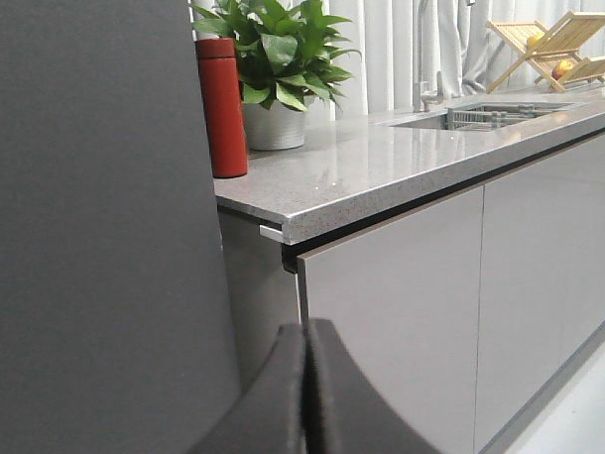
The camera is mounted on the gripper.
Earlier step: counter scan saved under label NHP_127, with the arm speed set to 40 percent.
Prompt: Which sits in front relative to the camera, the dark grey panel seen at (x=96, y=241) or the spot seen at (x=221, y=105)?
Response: the dark grey panel

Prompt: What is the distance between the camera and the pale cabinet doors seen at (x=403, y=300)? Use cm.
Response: 87 cm

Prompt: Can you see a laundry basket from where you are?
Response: No, there isn't one in view.

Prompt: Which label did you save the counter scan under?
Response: I saved the counter scan under the label NHP_127.

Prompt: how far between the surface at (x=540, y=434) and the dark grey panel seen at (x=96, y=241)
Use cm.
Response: 136 cm

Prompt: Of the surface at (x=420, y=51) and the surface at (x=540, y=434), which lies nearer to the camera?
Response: the surface at (x=540, y=434)

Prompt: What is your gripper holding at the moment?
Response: Nothing, as far as I can see.

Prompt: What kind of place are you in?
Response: I am in what looks like a kitchen, beside a long grey counter with pale fronts below it.

